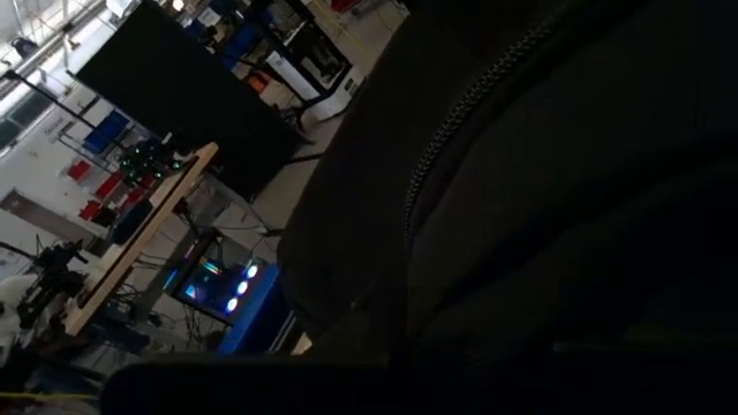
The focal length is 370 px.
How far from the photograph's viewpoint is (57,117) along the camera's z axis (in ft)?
14.10

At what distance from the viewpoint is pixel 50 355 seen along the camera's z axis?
2.08 metres

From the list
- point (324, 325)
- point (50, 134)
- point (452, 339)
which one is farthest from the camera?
point (50, 134)

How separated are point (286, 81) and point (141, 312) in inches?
89.92

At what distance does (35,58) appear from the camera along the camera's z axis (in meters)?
4.23

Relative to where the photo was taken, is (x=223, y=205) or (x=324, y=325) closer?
(x=324, y=325)

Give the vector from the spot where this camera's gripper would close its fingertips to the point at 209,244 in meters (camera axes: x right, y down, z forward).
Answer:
(-1.027, 0.194, 2.222)

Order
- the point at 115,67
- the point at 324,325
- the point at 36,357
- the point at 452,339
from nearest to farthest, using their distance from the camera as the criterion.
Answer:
the point at 452,339, the point at 324,325, the point at 36,357, the point at 115,67

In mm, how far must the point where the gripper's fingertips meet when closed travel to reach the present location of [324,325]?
208

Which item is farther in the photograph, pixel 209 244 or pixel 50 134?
pixel 50 134

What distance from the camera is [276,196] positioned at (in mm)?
3322

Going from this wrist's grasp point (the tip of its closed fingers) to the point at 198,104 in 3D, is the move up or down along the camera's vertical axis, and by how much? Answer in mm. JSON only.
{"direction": "up", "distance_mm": 903}

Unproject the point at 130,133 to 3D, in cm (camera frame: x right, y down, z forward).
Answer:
(-280.2, -90.8, 430.5)

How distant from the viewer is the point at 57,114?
4296 millimetres

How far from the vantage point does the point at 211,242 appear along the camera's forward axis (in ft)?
7.68

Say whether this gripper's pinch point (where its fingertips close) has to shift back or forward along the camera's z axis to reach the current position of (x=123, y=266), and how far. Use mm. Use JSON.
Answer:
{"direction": "forward", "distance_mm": 1900}

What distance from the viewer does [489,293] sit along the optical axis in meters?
0.08

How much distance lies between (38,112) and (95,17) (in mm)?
1312

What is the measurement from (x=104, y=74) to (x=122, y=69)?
0.13 meters

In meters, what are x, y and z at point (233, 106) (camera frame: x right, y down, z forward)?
(-1.199, -0.908, 3.230)

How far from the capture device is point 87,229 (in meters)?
4.53

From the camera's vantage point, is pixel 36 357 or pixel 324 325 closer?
pixel 324 325

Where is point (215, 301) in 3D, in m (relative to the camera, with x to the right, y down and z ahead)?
(-0.975, 0.564, 2.317)

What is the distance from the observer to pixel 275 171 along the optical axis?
355.0 centimetres

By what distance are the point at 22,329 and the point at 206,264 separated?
100.6 cm

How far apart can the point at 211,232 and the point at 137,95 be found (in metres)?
1.38

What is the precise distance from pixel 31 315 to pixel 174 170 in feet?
3.70
